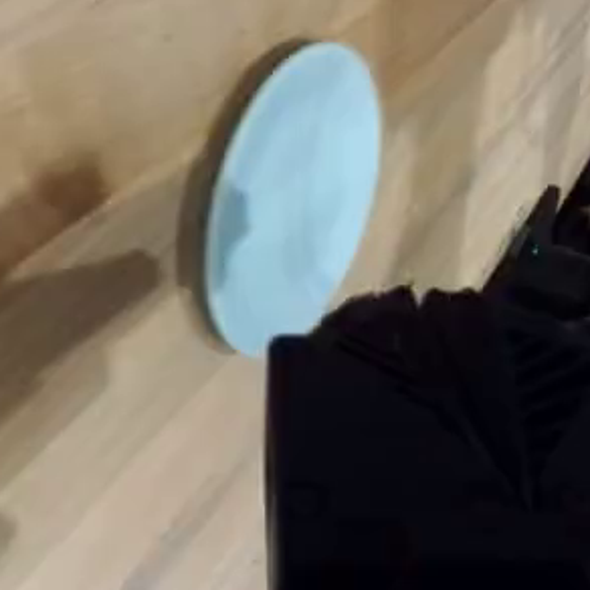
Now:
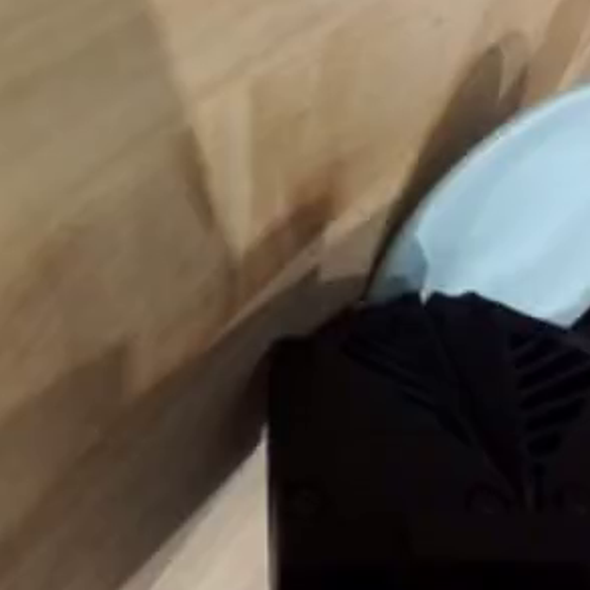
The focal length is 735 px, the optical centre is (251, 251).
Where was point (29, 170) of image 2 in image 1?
out of view
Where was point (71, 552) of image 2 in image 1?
out of view
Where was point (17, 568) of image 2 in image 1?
out of view
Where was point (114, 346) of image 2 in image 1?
out of view
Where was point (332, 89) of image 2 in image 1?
[48, 91]
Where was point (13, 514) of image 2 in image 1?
out of view
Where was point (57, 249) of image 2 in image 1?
out of view
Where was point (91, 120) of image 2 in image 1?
out of view
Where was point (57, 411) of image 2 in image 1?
out of view
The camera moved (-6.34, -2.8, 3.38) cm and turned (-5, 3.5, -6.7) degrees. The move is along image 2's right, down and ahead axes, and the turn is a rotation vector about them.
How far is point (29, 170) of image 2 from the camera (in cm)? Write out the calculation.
In image 1: out of view, so can't triangulate
Depth by eye ≈ 7.3 cm
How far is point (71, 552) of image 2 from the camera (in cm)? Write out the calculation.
In image 1: out of view, so can't triangulate
Depth by eye ≈ 11.9 cm
